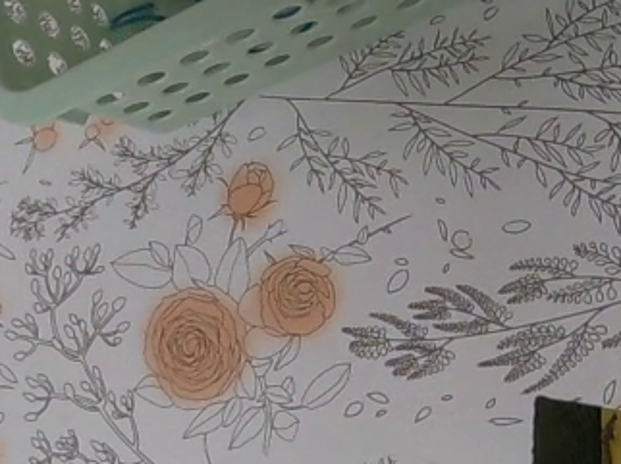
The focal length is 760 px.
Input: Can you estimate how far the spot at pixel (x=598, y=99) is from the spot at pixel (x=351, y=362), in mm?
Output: They're about 110 mm apart.
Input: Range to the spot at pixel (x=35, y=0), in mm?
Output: 226 mm, roughly.
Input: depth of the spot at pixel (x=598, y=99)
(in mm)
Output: Depth: 226 mm.
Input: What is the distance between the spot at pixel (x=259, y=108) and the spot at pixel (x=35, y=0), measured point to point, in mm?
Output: It comes to 83 mm.
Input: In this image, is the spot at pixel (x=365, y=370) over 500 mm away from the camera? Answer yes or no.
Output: No
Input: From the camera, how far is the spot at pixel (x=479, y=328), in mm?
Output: 232 mm.
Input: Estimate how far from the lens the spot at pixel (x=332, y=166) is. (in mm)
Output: That's 251 mm.
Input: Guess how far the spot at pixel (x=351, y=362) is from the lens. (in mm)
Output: 244 mm.
